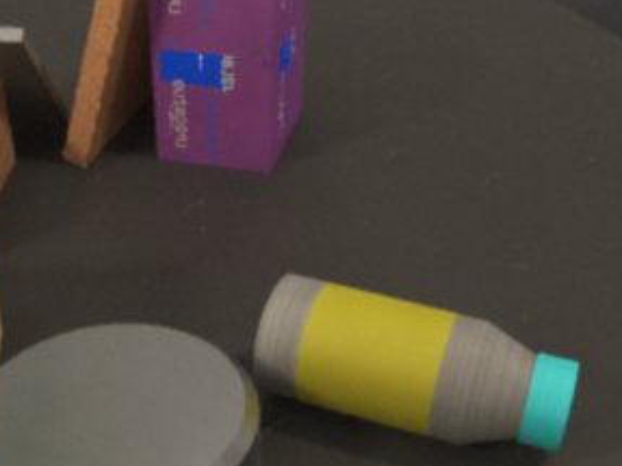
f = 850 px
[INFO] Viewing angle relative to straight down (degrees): 60
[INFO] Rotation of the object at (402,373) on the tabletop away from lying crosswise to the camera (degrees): 21
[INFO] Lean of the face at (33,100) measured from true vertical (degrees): 46
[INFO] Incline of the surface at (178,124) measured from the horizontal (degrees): 90
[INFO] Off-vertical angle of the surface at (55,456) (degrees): 90
